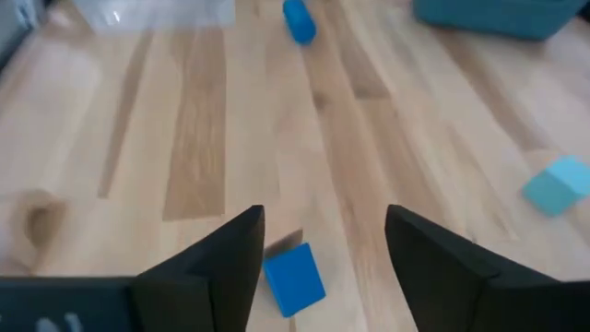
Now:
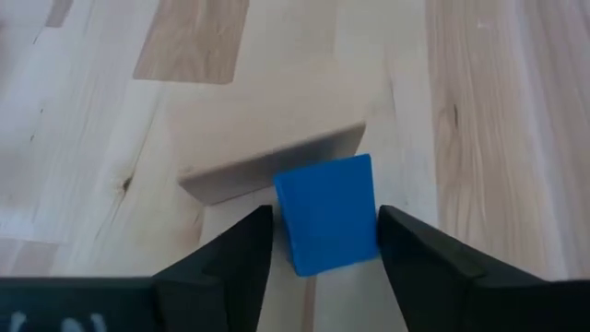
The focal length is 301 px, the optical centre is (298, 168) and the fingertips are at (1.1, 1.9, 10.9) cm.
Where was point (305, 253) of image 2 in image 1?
[286, 303]
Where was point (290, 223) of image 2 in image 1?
[274, 286]
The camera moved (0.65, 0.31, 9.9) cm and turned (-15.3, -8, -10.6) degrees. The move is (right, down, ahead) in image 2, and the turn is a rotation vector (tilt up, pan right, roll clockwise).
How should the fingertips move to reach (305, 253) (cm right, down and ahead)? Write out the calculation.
In image 1: (286, 303)
Lens distortion: small
With the camera's turn undone = (286, 303) rotated by (15.3, 8, 10.6) degrees = (312, 215)
Shift in y = 215 − 253 = -38 px
Pixels from centre = 215 − 168 = 47 px
Depth = (focal length × move down − pixels from centre × move ahead) / shift = (301 × 0.31 − 47 × 9.9) / (-38) = (93.31 − 465.3) / (-38) = -371.99 / (-38) = 9.8 cm
Right of the camera = (x − centre x) × depth / focal length = (305 − 298) × 9.8 / 301 = 0.2 cm
Down from the camera = (y − centre y) × depth / focal length = (253 − 168) × 9.8 / 301 = 2.8 cm
Offset = (right, down, depth) − fingertips = (0.2, 2.8, 9.8) − (1.1, 1.9, 10.9) = (-0.9, 0.9, -1.1) cm
Between the fingers? yes
